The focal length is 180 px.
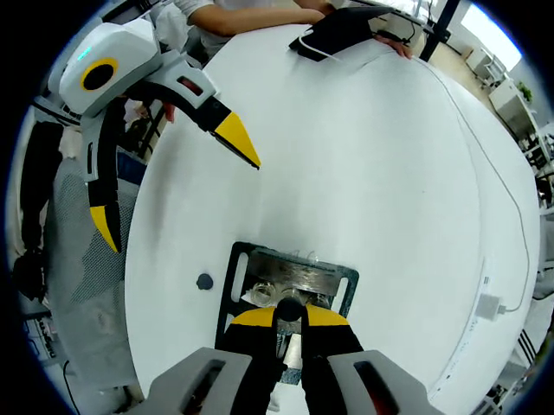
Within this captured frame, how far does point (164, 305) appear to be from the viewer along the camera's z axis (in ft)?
0.619

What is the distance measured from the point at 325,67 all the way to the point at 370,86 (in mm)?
79

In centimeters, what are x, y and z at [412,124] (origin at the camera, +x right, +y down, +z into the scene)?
(18.9, -14.3, 19.8)

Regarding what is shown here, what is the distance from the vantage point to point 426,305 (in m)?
0.168

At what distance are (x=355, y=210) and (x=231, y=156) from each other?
0.156 m

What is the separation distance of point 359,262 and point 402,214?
0.078m

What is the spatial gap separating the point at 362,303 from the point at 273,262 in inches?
4.52

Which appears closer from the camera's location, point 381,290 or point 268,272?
point 268,272

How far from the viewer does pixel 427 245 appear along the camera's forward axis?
17.8cm

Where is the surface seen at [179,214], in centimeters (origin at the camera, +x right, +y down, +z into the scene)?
(-13.2, -0.6, 20.2)

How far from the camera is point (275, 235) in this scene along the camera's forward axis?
19.1 cm

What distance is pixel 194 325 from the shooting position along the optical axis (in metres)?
0.183

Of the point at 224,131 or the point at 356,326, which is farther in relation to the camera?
the point at 356,326

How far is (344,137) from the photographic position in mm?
200

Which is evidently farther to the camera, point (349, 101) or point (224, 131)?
point (349, 101)

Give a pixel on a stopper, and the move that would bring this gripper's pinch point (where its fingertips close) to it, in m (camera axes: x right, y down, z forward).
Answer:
[292, 308], offset (0.001, 0.000, -0.009)

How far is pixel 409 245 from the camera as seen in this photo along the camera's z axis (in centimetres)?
18.0

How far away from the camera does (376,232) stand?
0.606 feet
